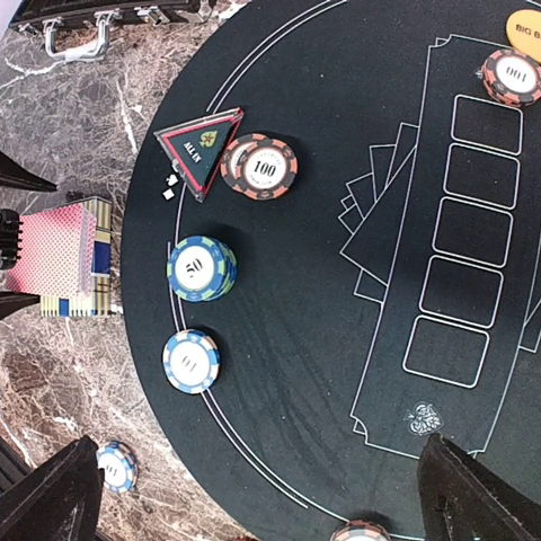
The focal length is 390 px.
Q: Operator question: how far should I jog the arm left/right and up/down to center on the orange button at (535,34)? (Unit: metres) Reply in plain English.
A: To point right at the orange button at (535,34), I need to shift 0.191m right and 0.156m up.
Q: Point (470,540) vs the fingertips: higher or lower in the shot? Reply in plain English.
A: Point (470,540) is lower in the shot.
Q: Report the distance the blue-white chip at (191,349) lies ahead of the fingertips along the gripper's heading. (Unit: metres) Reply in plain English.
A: The remaining forward travel before the fingers are even with the blue-white chip at (191,349) is 0.134m.
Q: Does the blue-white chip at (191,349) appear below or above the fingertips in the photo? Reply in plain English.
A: In the photo, the blue-white chip at (191,349) is above the fingertips.
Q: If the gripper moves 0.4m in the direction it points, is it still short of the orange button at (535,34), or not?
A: nope
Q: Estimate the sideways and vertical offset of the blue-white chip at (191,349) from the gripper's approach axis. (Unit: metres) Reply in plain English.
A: The in-plane displacement from the gripper axis to the blue-white chip at (191,349) amounts to 0.044m left and 0.062m down.
